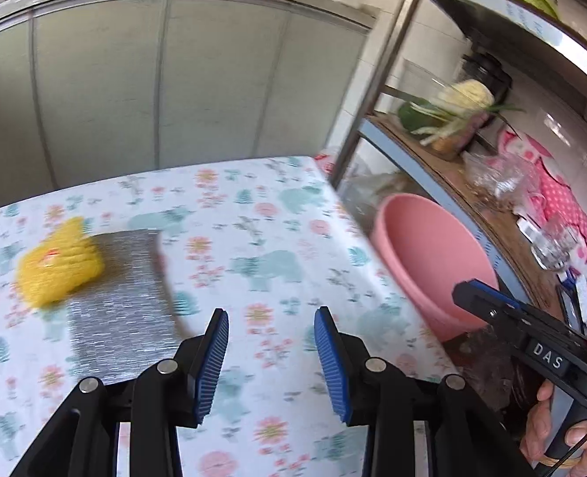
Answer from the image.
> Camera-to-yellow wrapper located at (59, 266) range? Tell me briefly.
Maybe 14.2 centimetres.
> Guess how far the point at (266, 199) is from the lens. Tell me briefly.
It's 30.2 centimetres away.
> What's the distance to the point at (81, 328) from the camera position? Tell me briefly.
The camera is 14.5 centimetres from the point at (81, 328).
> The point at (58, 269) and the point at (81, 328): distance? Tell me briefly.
~4.7 centimetres
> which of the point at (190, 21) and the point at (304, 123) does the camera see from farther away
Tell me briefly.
The point at (304, 123), it's more distant.
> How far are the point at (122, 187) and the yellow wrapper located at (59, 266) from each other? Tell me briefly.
Approximately 12.4 centimetres.
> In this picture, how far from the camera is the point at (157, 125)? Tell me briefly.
It's roughly 76.1 centimetres from the lens.
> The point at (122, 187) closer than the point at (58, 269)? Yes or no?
No.
